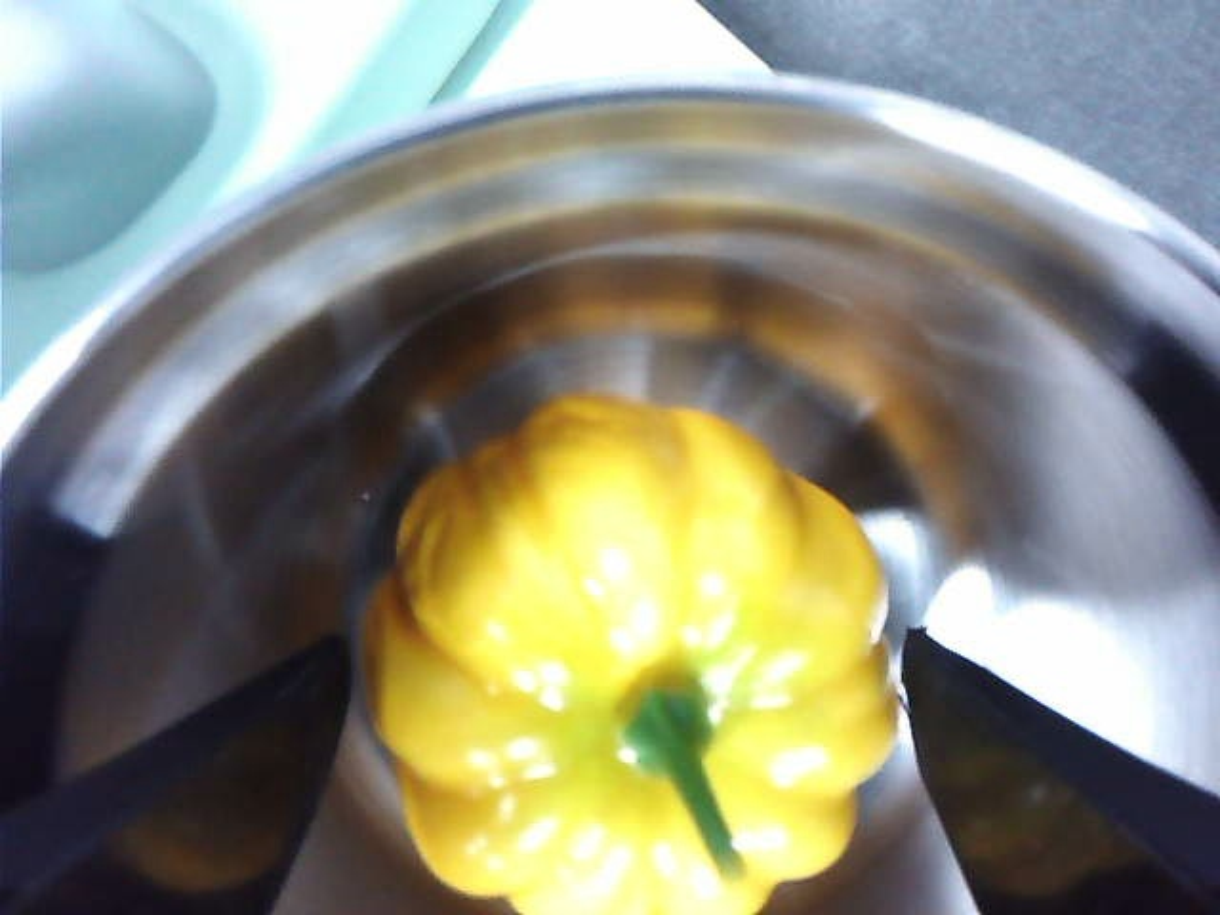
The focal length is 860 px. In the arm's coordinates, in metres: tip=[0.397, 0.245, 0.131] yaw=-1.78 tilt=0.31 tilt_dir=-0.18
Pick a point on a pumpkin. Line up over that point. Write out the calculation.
Pumpkin: at (633, 740)
Going straight down, the gripper lands at: (632, 661)
Error right in the image ≈ 0.000 m
Error up in the image ≈ -0.005 m
Image right, in the arm's axes = (cos(yaw), sin(yaw)) = (cos(-1.78), sin(-1.78)) = (-0.208, -0.978)
Image up, in the arm's axes = (-sin(yaw), cos(yaw)) = (0.978, -0.208)
Move = error right · image right + error up · image up = 0.000 · (-0.208, -0.978) + (-0.005) · (0.978, -0.208) = (-0.005, 0.001) m
New position = tip + move = (0.397, 0.245) + (-0.005, 0.001) = (0.392, 0.246) m
Length of the move = √((-0.005)² + 0.001²) = 0.005 m
Lined up before moving (within 0.02 m)? 0.005 < 0.02, so yes
